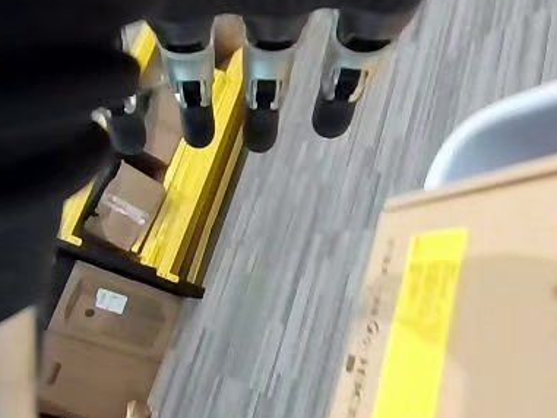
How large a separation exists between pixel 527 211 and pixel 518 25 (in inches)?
35.83

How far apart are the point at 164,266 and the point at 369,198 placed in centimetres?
76.3

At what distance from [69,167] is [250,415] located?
4.048 feet

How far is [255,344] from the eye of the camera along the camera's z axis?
127.2cm

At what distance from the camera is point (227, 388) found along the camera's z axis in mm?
1295

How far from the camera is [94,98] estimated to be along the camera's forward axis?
0.193ft

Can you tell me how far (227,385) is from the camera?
1.301 meters

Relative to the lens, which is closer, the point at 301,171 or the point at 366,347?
the point at 366,347

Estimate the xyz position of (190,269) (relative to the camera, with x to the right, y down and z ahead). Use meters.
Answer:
(-0.320, 0.224, 1.651)

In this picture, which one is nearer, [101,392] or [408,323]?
[408,323]

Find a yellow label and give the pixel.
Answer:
[418, 338]

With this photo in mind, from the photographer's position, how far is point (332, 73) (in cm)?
15.1

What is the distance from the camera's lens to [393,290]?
0.299 meters

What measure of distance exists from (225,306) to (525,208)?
1.278 meters

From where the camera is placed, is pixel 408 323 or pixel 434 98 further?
pixel 434 98

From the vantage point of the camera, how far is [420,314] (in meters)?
0.275

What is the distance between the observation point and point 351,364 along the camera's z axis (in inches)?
11.80

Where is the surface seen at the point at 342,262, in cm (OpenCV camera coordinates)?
(14.6, 12.7, 113.0)
